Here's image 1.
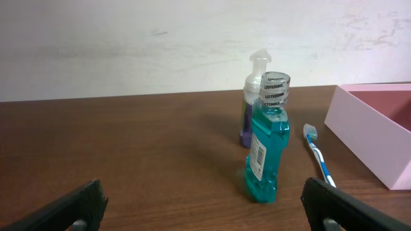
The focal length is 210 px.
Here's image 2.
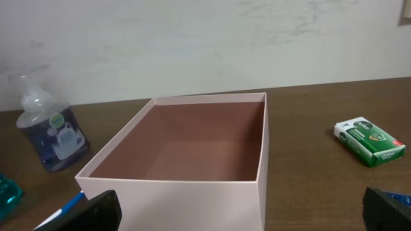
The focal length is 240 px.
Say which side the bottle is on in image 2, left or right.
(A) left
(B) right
(A)
